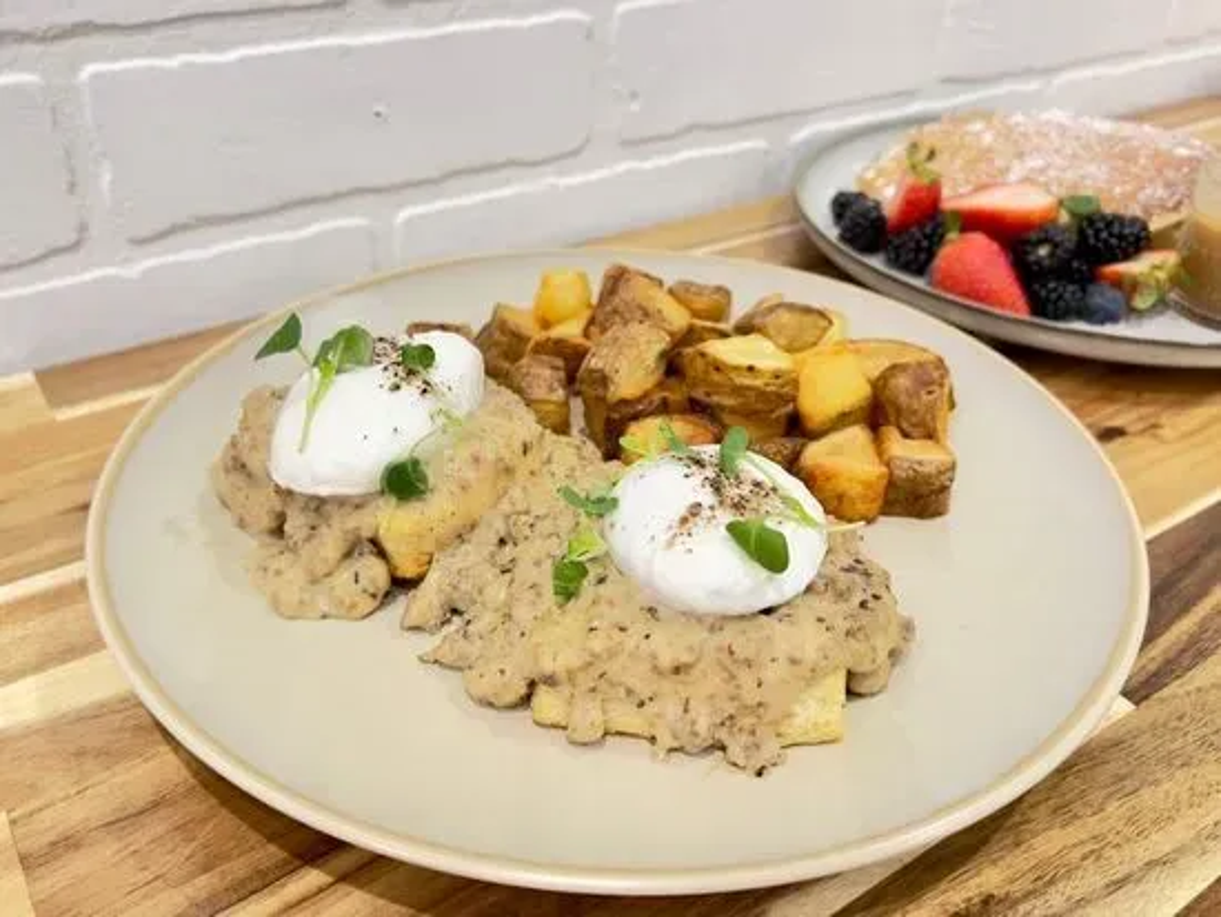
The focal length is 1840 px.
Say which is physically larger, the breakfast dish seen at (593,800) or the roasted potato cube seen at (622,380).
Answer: The breakfast dish.
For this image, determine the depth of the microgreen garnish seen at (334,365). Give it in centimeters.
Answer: 50 cm.
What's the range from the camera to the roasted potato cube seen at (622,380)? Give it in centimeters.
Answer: 54 cm.
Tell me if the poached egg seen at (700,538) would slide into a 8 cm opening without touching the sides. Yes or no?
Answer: Yes.
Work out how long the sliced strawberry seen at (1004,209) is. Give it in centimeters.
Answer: 4 cm.
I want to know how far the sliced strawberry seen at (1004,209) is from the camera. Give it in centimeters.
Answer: 68 cm.
